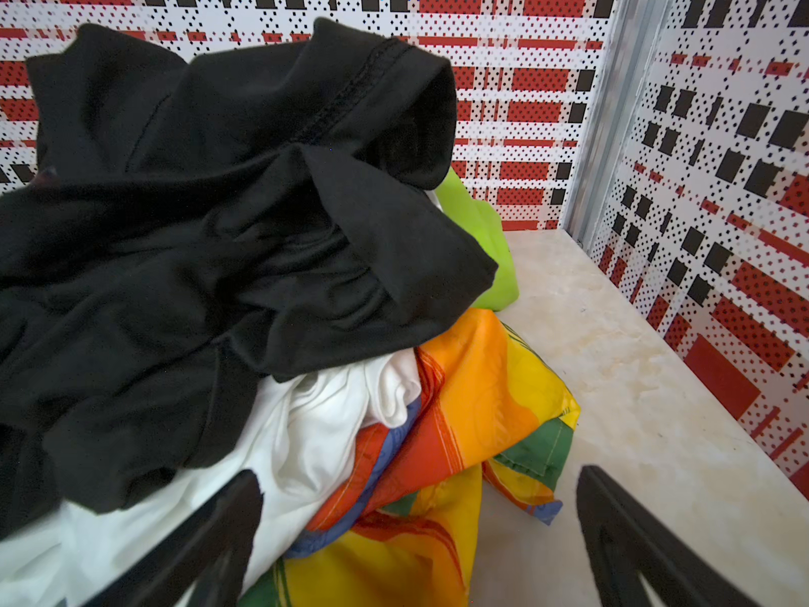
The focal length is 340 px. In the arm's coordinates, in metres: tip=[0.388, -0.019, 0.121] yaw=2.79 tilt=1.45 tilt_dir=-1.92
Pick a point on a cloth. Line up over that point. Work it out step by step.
Cloth: at (226, 243)
Where the gripper would land: (414, 598)
Offset right in the image ≈ -0.069 m
Offset up in the image ≈ 0.059 m
Image right, in the arm's axes = (cos(yaw), sin(yaw)) = (cos(2.79), sin(2.79)) = (-0.939, 0.344)
Image up, in the arm's axes = (-sin(yaw), cos(yaw)) = (-0.344, -0.939)
Move = offset right · image right + offset up · image up = -0.069 · (-0.939, 0.344) + 0.059 · (-0.344, -0.939) = (0.044, -0.079) m
Goal = tip + move = (0.388, -0.019) + (0.044, -0.079) = (0.432, -0.098) m
Distance to move = √(0.044² + (-0.079)²) = 0.090 m
Lined up before the move (within 0.02 m)? 0.090 ≥ 0.02, so no
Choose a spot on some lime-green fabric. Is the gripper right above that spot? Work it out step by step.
Lime-green fabric: at (472, 213)
Where the gripper would land: (414, 598)
Offset right in the image ≈ 0.041 m
Offset up in the image ≈ 0.196 m
Image right, in the arm's axes = (cos(yaw), sin(yaw)) = (cos(2.79), sin(2.79)) = (-0.939, 0.344)
Image up, in the arm's axes = (-sin(yaw), cos(yaw)) = (-0.344, -0.939)
Move = offset right · image right + offset up · image up = 0.041 · (-0.939, 0.344) + 0.196 · (-0.344, -0.939) = (-0.106, -0.170) m
Goal = tip + move = (0.388, -0.019) + (-0.106, -0.170) = (0.282, -0.189) m
Distance to move = √((-0.106)² + (-0.170)²) = 0.200 m
Lined up (within 0.02 m)? 0.200 ≥ 0.02, so no
